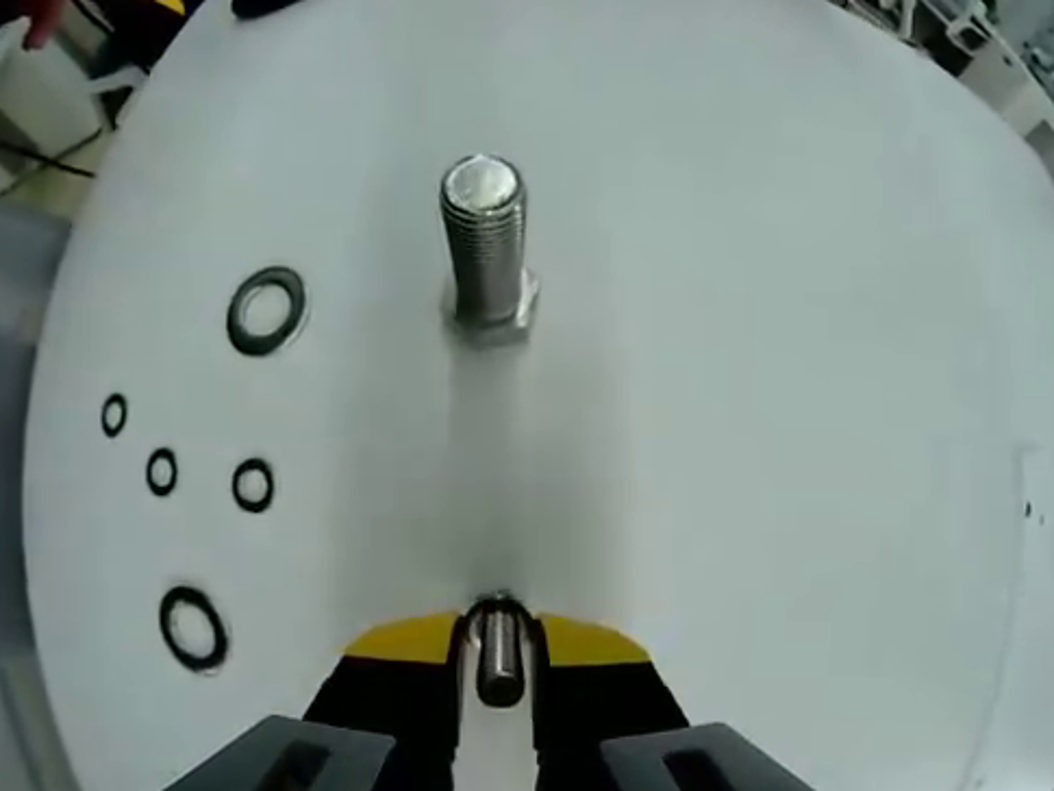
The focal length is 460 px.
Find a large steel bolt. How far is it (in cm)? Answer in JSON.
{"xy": [485, 246], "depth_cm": 9.7}
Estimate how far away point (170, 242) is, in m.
0.17
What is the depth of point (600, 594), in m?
0.13
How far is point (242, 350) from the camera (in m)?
0.15
